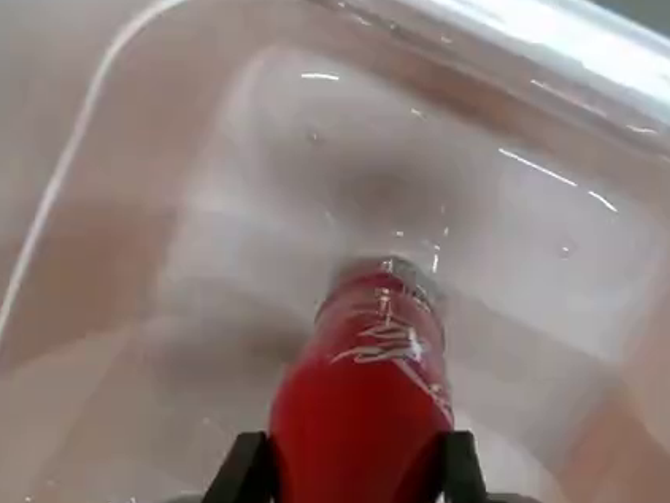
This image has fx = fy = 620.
The camera sees the spot at column 385, row 135 at a depth of 252 mm.
Measured from the camera, the spot at column 334, row 129 sits behind the spot at column 531, row 502 by 145 mm.
The estimated depth of the spot at column 21, row 8 from the camera is 130 mm.
